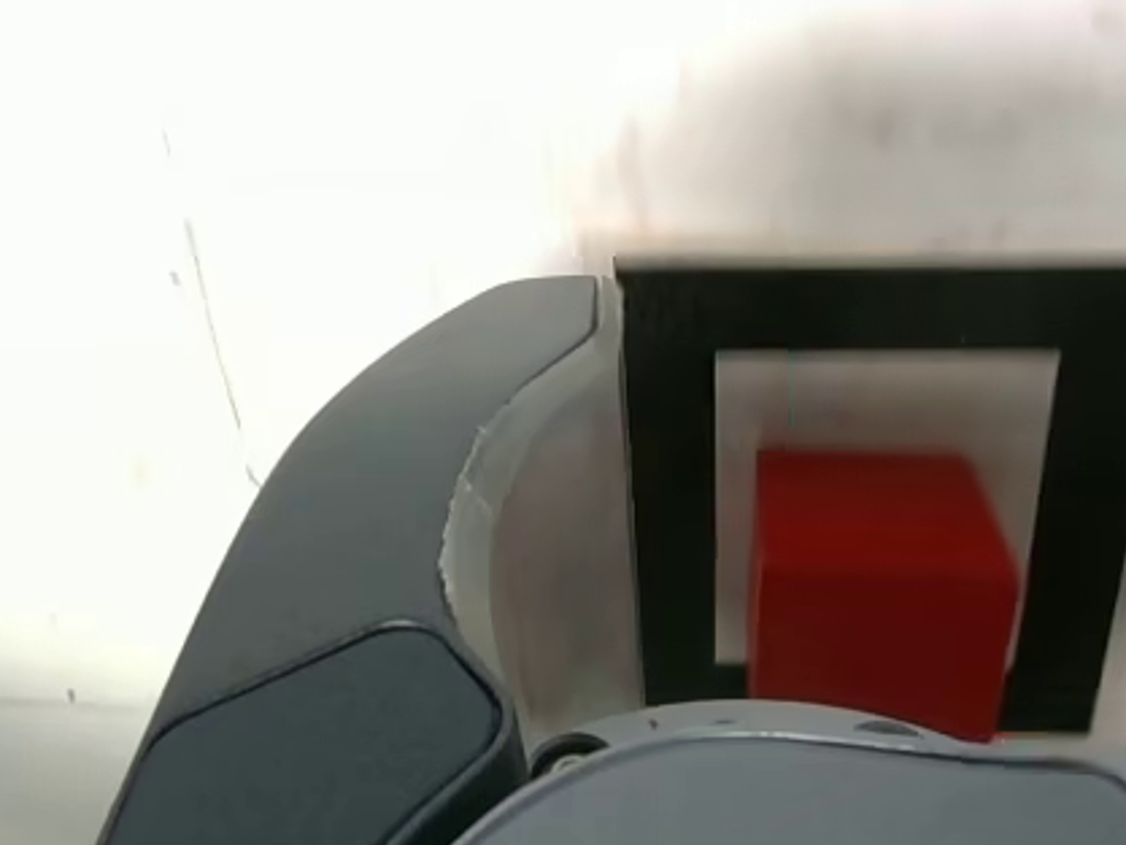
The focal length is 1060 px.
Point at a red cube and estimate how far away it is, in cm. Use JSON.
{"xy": [881, 595], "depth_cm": 16.5}
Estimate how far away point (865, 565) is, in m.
0.165
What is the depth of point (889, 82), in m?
0.171
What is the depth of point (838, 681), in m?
0.172
